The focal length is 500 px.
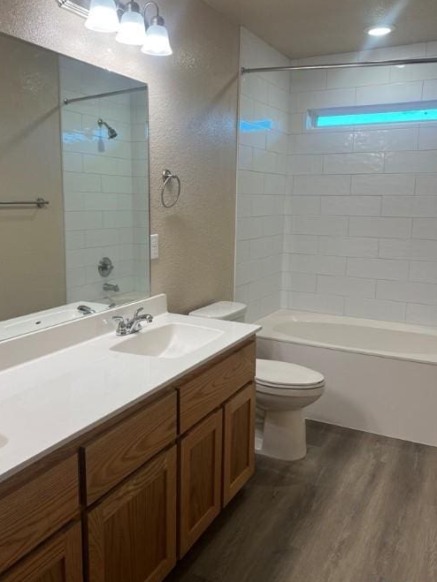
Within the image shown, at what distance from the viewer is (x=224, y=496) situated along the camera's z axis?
213 cm

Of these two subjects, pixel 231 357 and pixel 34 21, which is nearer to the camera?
pixel 34 21

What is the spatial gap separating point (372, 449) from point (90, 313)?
1.84 metres

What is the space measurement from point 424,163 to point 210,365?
97.2 inches

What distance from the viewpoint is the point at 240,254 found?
3.36 meters

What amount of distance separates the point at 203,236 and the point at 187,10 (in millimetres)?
1170

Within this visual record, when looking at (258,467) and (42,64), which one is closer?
(42,64)

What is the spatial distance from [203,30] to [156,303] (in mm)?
1490

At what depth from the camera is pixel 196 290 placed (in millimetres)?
2852

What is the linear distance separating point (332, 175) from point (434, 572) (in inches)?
107

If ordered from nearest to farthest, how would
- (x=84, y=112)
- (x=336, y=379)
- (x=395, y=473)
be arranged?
(x=84, y=112)
(x=395, y=473)
(x=336, y=379)

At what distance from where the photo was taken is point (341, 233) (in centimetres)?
385

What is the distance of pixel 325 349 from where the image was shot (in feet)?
10.5

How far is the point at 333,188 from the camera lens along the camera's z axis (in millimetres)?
3829

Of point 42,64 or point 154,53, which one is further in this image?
point 154,53

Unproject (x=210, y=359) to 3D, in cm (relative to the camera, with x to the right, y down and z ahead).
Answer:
(-3, 26, 187)

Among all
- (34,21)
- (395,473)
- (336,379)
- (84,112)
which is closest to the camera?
(34,21)

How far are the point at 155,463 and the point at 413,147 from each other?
9.59 feet

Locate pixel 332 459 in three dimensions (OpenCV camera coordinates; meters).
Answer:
(0.62, 0.92, 2.78)

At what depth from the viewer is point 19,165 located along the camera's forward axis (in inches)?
66.0

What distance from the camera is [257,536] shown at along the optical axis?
7.00 ft

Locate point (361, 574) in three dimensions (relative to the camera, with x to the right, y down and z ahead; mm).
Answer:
(539, 1073, 1933)

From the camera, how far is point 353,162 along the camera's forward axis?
373 centimetres
